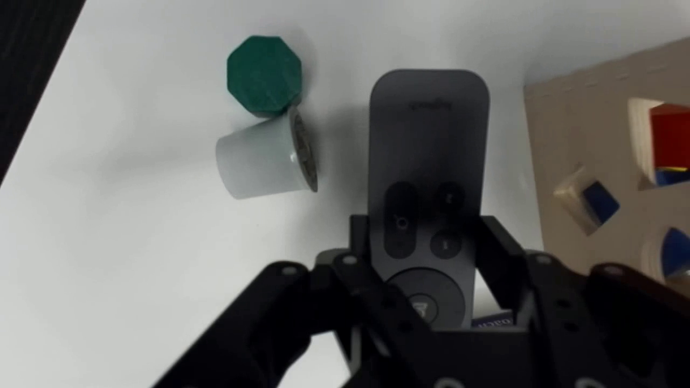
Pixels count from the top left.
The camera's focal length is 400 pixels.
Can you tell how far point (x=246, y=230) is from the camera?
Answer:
26 centimeters
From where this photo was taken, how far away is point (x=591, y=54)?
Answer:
26 centimeters
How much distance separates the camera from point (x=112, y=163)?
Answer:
24 centimeters
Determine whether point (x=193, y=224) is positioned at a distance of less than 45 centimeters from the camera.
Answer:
yep
